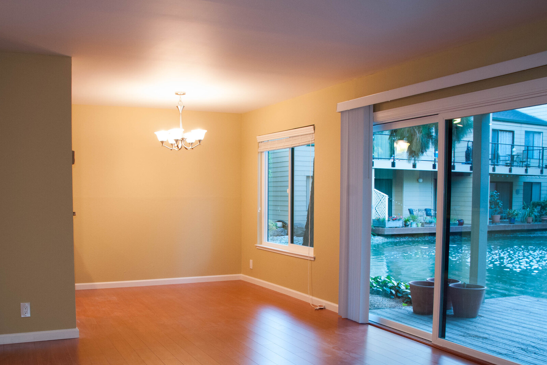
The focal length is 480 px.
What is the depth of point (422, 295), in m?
4.42
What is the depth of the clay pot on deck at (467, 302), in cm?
394.7
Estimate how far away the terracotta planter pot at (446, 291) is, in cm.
408.2
